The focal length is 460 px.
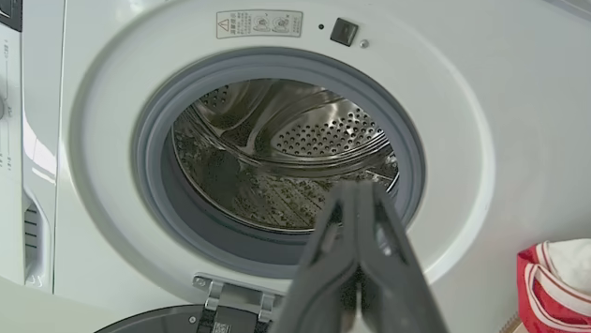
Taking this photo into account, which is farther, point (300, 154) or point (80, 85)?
point (300, 154)

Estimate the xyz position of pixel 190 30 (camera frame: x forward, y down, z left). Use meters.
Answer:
(0.453, -0.129, 0.098)

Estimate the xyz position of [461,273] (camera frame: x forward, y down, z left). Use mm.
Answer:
(599, 143, -221)

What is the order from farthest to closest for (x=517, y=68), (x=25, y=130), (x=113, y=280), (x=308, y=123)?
(x=308, y=123), (x=113, y=280), (x=25, y=130), (x=517, y=68)

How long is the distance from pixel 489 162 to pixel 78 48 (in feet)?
1.414

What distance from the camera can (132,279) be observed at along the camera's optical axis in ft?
2.159

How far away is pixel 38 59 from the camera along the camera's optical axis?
1.550ft

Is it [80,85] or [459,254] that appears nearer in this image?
[80,85]

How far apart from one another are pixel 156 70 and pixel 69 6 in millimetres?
90

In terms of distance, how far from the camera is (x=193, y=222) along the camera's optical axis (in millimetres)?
632

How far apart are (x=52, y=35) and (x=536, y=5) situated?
0.440 metres

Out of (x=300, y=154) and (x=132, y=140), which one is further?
(x=300, y=154)

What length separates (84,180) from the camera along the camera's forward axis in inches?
22.32

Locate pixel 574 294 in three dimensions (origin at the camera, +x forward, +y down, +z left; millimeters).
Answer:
(489, 144, -315)

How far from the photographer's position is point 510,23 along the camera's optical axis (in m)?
0.399

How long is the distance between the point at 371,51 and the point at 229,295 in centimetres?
40.9

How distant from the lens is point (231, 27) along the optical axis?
44.9 cm

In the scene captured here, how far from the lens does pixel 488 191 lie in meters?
0.518

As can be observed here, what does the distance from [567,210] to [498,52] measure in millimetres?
235

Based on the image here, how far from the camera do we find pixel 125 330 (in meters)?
0.608

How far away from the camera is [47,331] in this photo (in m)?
1.290

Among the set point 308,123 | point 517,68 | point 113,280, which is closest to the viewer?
point 517,68

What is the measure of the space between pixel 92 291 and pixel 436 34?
0.564m
